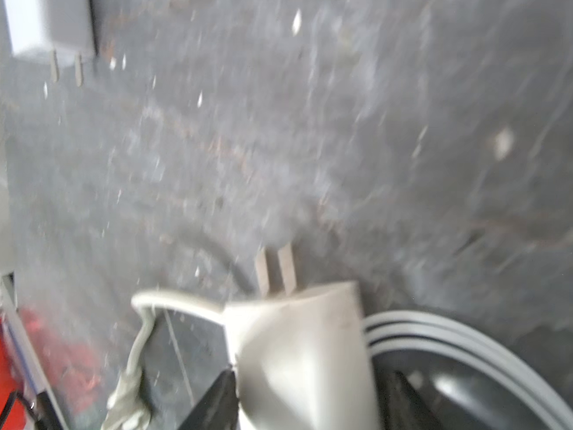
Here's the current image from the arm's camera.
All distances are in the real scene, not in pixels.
The distance separating the spot at column 379, row 337 and the spot at column 418, row 415 is roughly 1 inch.
The segment joining the prongs near column 288, row 269 and the spot at column 210, row 406 has a length of 2 inches.
Along the camera's viewing axis, the prongs near column 288, row 269 are 5 inches out.
Out of the spot at column 141, row 154 and the spot at column 418, row 415, closest to the camera is the spot at column 418, row 415.
The distance from the camera to the spot at column 396, row 303 is 4 inches.
